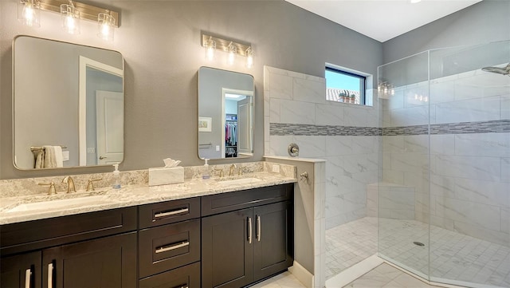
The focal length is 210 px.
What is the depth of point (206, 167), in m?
2.070
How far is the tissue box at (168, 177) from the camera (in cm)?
175.1
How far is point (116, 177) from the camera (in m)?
1.671
